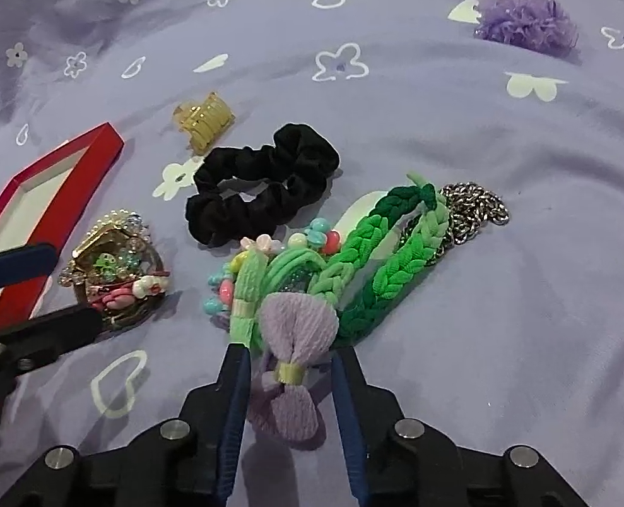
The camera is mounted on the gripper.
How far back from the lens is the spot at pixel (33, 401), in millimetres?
Roughly 172mm.
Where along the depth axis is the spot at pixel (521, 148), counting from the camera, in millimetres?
167mm or so.
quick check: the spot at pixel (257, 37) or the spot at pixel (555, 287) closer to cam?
The spot at pixel (555, 287), I think.
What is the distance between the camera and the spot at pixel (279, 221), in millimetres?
I'd say 192mm.
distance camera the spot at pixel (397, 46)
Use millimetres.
It's about 256mm away.
